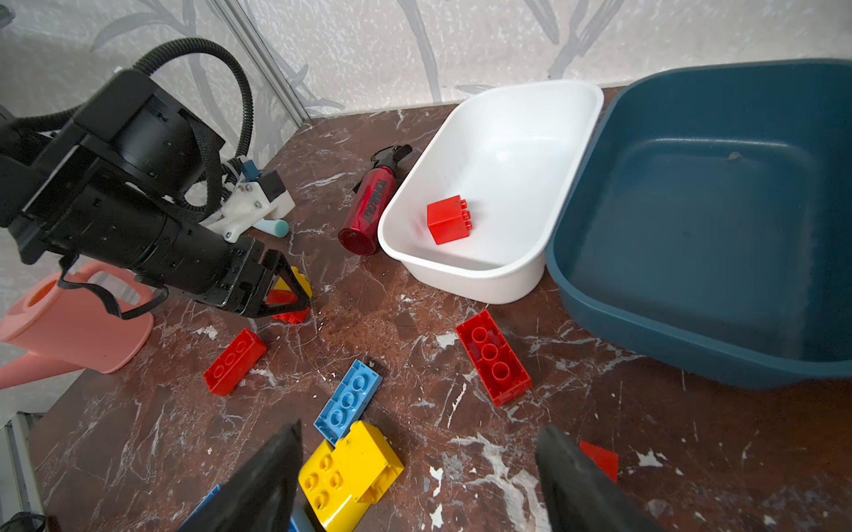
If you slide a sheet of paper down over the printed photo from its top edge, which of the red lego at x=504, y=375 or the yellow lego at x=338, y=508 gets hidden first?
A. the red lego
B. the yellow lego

A

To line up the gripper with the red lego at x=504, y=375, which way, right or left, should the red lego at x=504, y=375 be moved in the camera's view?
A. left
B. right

A

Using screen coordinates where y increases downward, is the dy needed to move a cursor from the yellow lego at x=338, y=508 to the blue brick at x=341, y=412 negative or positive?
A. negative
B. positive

A

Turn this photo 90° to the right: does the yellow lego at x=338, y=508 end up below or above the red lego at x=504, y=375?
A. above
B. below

A

